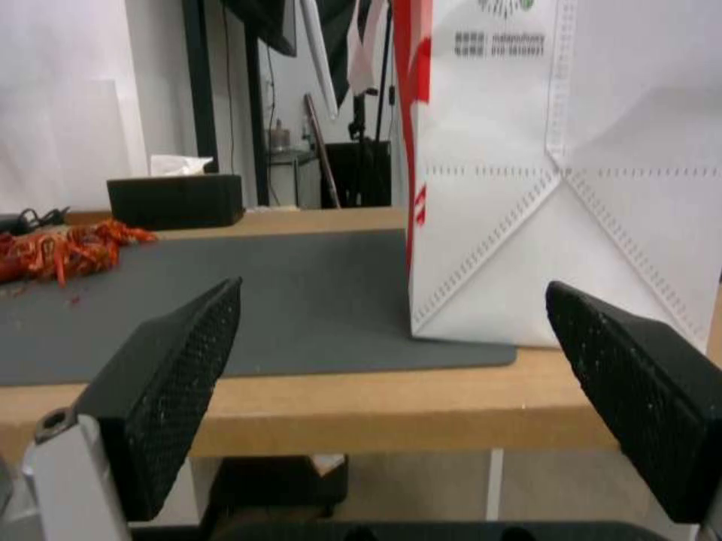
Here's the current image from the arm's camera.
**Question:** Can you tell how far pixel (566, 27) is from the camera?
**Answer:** roughly 22.6 centimetres

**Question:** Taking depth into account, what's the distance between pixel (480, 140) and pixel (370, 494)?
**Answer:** roughly 111.2 centimetres

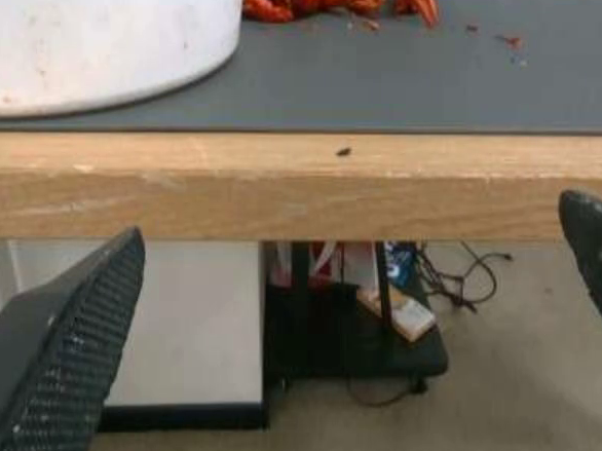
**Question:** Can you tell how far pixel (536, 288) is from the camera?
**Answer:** roughly 148.4 centimetres

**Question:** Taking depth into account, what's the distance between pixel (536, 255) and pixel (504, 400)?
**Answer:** roughly 57.2 centimetres

